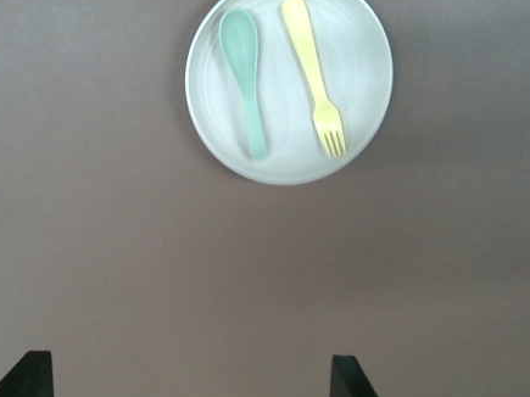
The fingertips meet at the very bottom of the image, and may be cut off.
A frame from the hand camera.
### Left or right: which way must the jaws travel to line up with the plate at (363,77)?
right

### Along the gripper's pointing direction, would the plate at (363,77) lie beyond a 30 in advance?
nope

